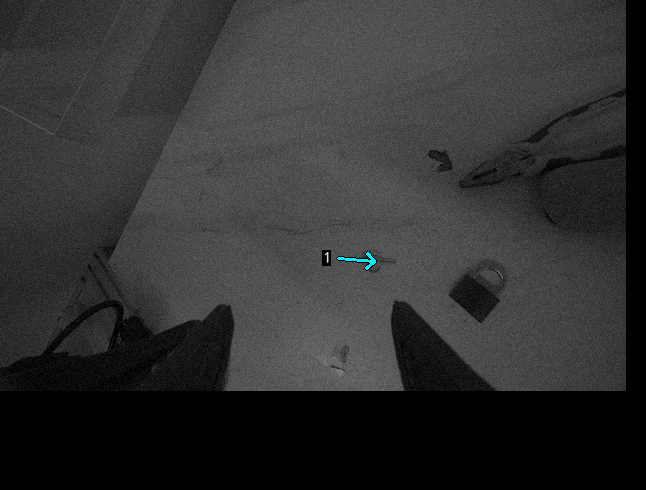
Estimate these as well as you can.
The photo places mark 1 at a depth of 268mm.
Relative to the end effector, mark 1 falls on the right.
